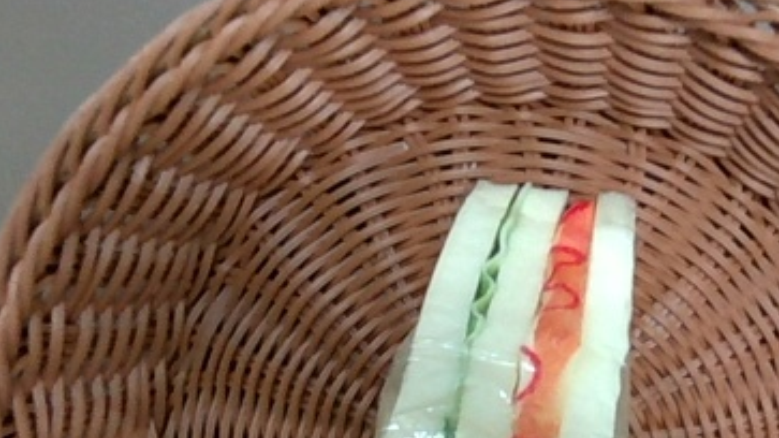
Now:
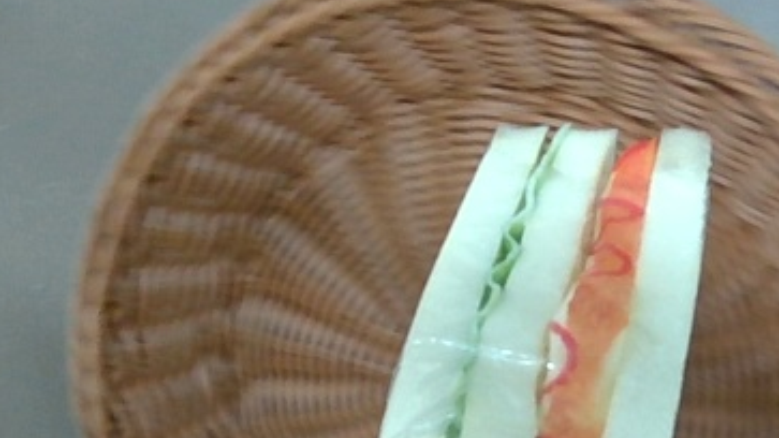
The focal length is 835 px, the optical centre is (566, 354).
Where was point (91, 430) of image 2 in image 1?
out of view
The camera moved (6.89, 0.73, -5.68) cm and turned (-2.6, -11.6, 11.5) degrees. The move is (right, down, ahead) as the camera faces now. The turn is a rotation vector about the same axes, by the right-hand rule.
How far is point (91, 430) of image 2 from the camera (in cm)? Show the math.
Same point in image 1: out of view, so can't triangulate
Depth ~ 29.8 cm
